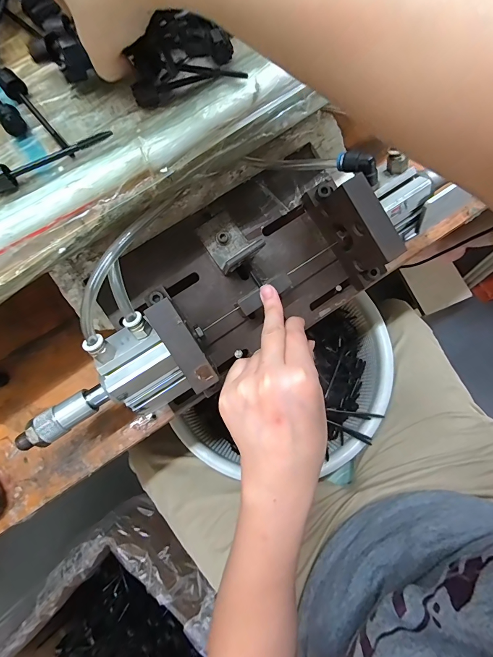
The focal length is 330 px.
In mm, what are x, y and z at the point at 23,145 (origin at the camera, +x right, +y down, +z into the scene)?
(-157, -129, 228)

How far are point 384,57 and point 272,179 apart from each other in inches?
8.66

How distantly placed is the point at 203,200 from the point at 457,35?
0.764ft

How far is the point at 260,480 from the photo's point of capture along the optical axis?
22.1 centimetres

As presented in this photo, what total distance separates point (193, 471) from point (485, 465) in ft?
1.210

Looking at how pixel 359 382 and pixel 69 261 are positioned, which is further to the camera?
pixel 359 382

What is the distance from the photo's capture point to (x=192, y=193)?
0.312m

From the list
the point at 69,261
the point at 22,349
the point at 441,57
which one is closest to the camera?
the point at 441,57

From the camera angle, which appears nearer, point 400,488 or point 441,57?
point 441,57

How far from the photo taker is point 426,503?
363 mm

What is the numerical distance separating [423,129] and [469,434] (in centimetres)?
41.7

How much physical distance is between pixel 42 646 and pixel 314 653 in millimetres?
586

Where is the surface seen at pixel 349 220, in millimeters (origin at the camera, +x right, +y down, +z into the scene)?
(84, -88, 267)

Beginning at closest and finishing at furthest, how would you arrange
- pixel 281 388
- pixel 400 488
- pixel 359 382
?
pixel 281 388 < pixel 400 488 < pixel 359 382

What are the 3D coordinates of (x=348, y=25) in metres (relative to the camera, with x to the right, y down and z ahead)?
(0.040, -0.118, 0.126)

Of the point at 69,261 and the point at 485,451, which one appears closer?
the point at 69,261

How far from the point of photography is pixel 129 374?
0.235 metres

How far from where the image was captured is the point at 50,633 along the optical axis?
0.636m

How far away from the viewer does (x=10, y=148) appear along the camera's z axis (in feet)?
0.747

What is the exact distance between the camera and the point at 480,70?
0.117 meters

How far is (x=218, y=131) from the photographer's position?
8.62 inches

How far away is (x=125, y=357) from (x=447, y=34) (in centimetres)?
23.8

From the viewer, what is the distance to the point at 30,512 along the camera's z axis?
0.302 metres
